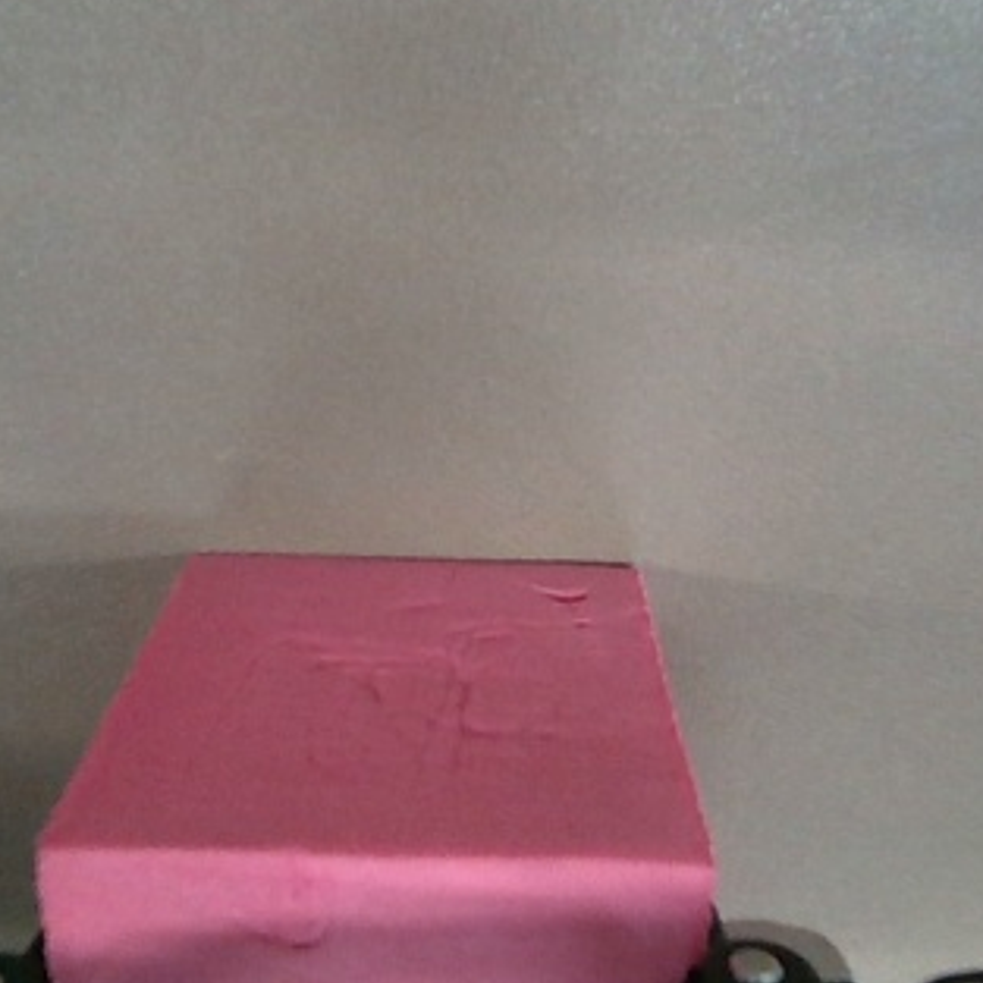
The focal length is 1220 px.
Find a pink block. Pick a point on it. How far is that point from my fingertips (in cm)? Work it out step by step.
Where the fingertips would meet: at (398, 852), depth ≈ 16.4 cm
Pink block: at (378, 874), depth ≈ 10.3 cm
Ahead = object depth - fingertip depth = 10.3 - 16.4 = -6.1 cm
Right of the fingertips ≈ 0.2 cm
Down from the fingertips ≈ -2.0 cm
Total distance = sqrt(ahead^2 + right^2 + down^2) = sqrt((-6.1)^2 + 0.2^2 + (-2.0)^2) = 6.4 cm
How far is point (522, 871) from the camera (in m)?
0.104
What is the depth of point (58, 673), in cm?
16.5
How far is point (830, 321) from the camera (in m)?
0.149
